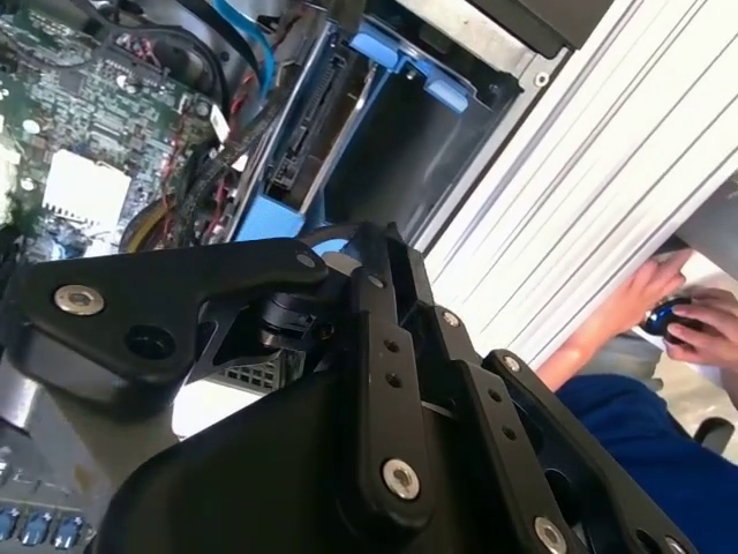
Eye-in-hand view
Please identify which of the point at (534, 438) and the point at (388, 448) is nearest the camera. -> the point at (388, 448)
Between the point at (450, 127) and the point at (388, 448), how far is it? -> 16.9 cm
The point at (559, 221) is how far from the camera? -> 38.8 cm
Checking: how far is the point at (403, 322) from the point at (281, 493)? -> 7.1 cm
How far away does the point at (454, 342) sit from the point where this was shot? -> 11.3 cm
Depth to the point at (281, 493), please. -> 6.3 cm
